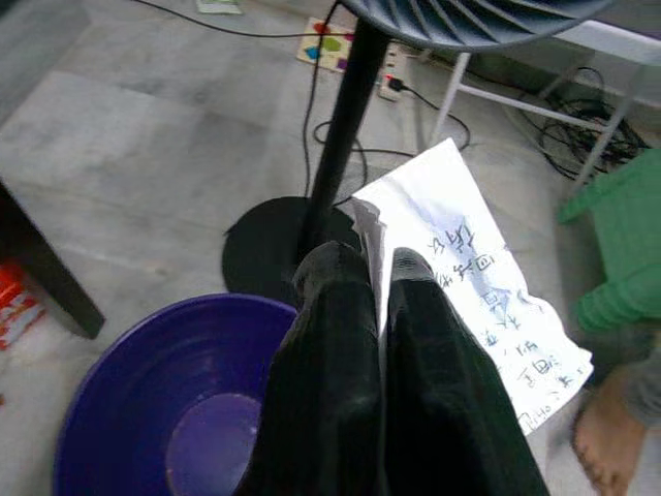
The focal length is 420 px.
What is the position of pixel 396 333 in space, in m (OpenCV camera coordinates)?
(0.010, 0.014, 0.065)

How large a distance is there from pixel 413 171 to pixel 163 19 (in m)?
1.106

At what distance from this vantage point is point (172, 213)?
0.779m

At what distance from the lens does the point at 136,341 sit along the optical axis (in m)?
0.406

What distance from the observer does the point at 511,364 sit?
0.119 meters

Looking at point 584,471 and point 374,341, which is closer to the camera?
point 374,341

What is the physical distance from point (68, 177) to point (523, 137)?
1.038 meters

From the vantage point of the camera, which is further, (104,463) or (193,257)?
(193,257)

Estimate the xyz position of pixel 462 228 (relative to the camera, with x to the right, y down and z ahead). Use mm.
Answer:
(36, -4, 113)

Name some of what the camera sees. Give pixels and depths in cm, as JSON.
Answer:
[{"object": "white handwritten paper sheet", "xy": [465, 280], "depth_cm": 11.7}]

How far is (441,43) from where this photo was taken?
264 millimetres

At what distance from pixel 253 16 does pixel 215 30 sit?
4.74 inches

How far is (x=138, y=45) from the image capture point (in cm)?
93.7

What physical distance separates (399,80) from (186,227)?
0.648 m

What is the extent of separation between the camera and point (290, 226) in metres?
0.798

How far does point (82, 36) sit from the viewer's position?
3.002 ft

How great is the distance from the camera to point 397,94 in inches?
40.74

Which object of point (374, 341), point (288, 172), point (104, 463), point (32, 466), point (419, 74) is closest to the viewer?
point (374, 341)
